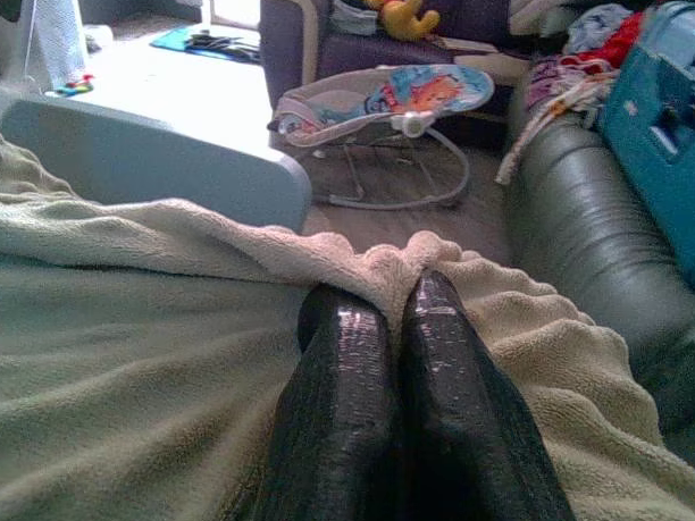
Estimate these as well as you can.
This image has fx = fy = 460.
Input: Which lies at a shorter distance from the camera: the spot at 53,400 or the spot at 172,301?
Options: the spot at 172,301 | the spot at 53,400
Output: the spot at 53,400
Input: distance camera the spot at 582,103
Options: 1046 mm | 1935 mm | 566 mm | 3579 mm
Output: 1046 mm
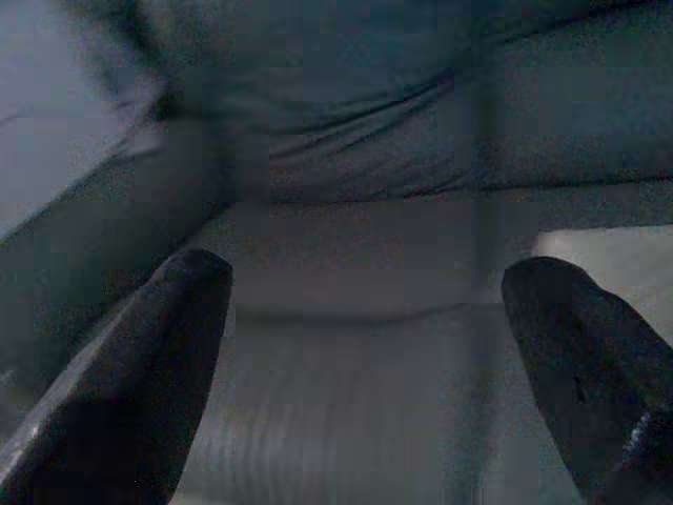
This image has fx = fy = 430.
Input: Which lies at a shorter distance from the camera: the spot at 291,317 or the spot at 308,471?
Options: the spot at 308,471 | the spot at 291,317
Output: the spot at 308,471
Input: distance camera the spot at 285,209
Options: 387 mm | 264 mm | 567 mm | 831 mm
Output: 831 mm
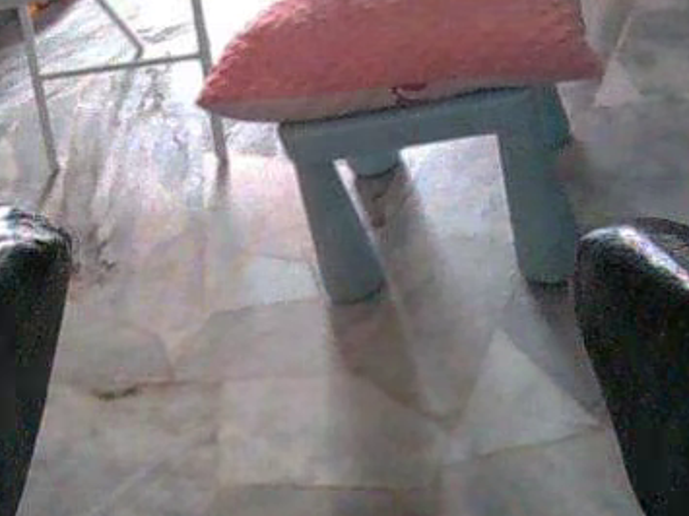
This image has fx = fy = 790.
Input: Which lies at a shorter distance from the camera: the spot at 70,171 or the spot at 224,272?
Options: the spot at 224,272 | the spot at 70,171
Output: the spot at 224,272
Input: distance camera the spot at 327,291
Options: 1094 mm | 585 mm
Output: 1094 mm
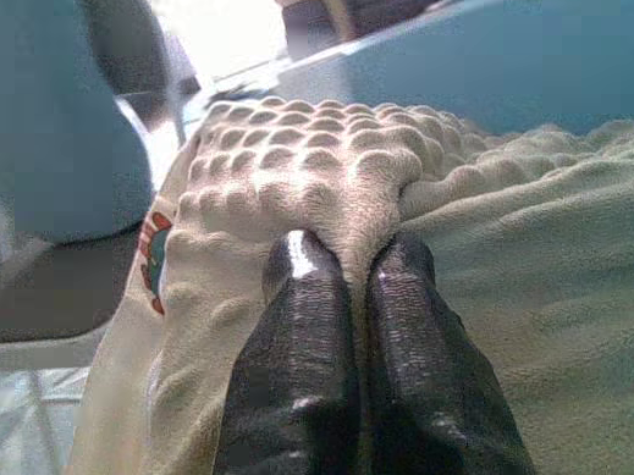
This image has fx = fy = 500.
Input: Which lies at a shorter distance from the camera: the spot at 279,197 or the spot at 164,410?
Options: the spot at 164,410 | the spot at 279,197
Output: the spot at 164,410
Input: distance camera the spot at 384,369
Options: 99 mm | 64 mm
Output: 64 mm
